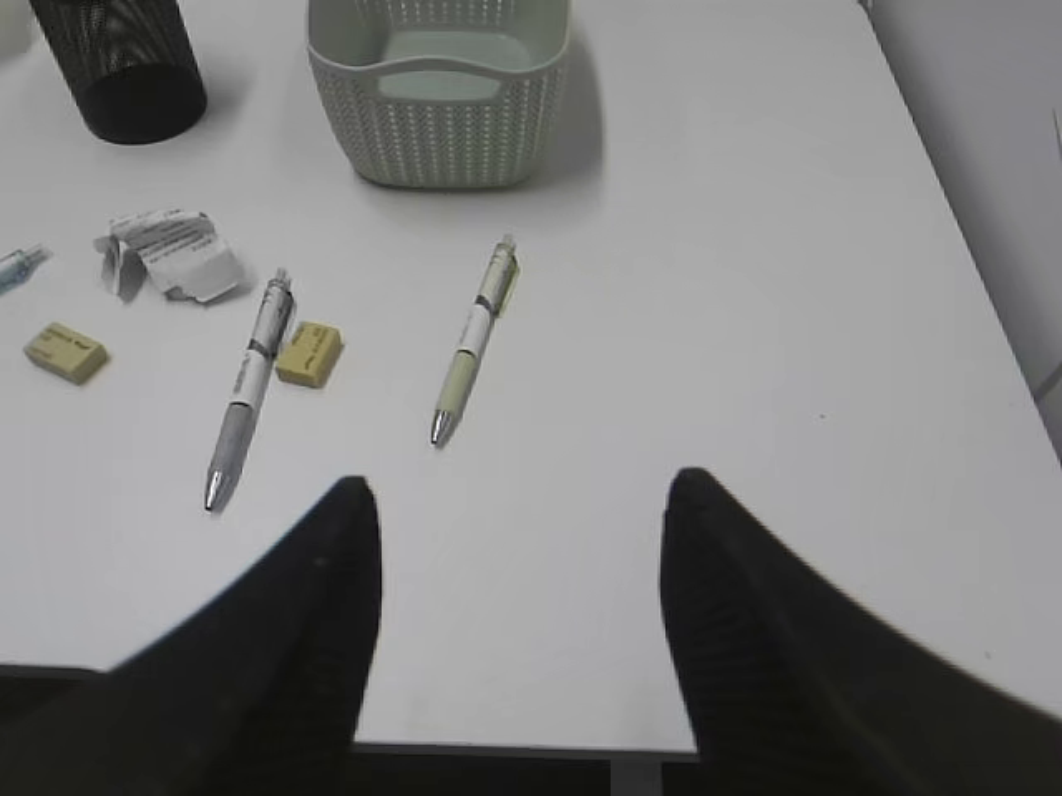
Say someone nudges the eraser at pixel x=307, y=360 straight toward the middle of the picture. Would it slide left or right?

Right.

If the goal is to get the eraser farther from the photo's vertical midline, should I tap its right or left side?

Right.

